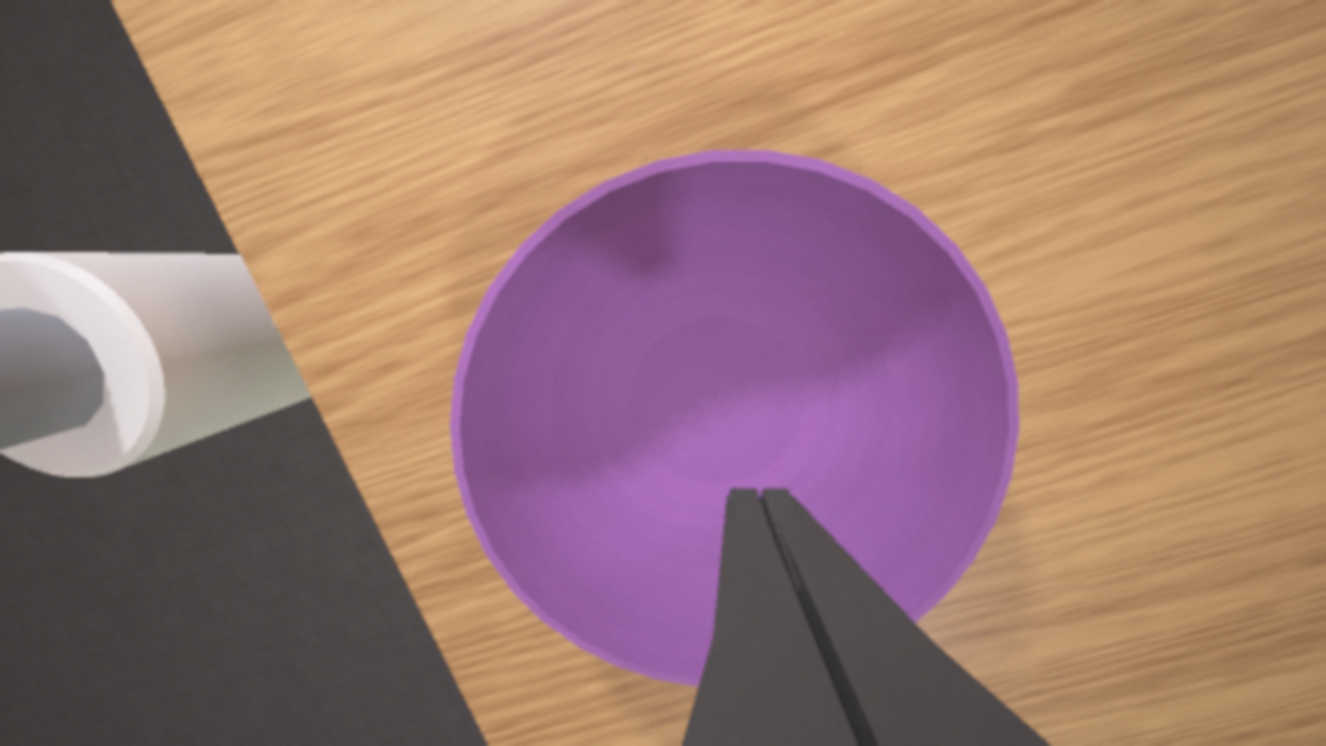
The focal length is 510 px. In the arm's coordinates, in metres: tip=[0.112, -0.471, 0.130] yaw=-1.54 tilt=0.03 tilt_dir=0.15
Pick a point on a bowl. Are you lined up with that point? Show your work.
Bowl: pixel (722, 384)
Where the gripper would land: (723, 401)
Offset right in the image ≈ -0.001 m
Offset up in the image ≈ 0.007 m
Image right, in the arm's axes = (cos(yaw), sin(yaw)) = (cos(-1.54), sin(-1.54)) = (0.031, -1.000)
Image up, in the arm's axes = (-sin(yaw), cos(yaw)) = (1.000, 0.031)
Move = offset right × image right + offset up × image up = -0.001 × (0.031, -1.000) + 0.007 × (1.000, 0.031) = (0.007, 0.001) m
Target = tip + move = (0.112, -0.471) + (0.007, 0.001) = (0.119, -0.470) m
Length of the move = √(0.007² + 0.001²) = 0.007 m
Lined up (within 0.02 m)? 0.007 < 0.02, so yes
